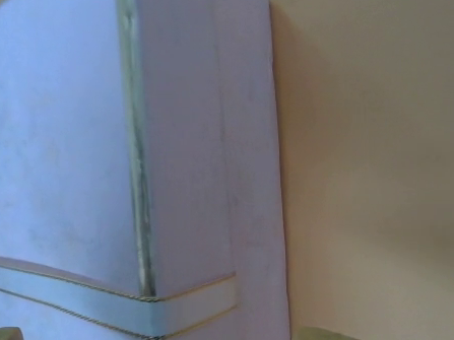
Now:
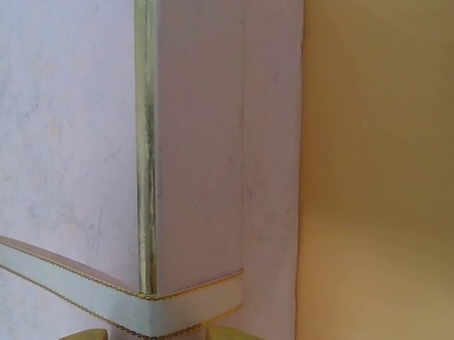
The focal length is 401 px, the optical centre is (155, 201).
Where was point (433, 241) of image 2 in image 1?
out of view
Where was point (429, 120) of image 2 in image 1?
out of view
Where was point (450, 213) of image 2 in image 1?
out of view
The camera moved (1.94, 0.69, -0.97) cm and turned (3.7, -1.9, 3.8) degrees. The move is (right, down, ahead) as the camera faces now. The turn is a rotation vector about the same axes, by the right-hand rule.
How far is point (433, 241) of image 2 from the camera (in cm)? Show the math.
In image 1: out of view, so can't triangulate
Depth by eye: about 10.6 cm
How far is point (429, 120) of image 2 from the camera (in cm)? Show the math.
In image 1: out of view, so can't triangulate
Depth by eye: about 10.4 cm
